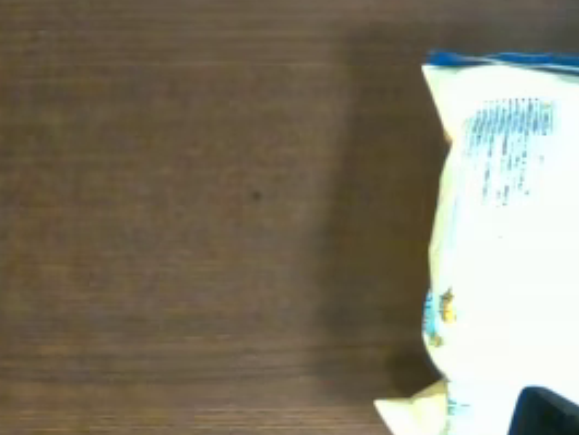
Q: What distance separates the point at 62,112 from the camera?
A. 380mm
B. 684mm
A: A. 380mm
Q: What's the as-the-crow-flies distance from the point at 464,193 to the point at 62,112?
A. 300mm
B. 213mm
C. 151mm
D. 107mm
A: B. 213mm
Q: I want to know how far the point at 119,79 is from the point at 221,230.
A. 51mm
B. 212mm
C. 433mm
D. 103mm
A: D. 103mm
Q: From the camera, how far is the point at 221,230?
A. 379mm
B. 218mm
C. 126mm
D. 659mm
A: A. 379mm
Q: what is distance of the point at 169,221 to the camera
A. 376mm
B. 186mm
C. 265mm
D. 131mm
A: A. 376mm
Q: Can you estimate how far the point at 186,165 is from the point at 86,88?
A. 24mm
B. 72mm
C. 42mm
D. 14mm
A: B. 72mm
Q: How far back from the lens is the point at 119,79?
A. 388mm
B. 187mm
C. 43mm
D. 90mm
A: A. 388mm
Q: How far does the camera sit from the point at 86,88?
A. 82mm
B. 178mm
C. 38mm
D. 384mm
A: D. 384mm
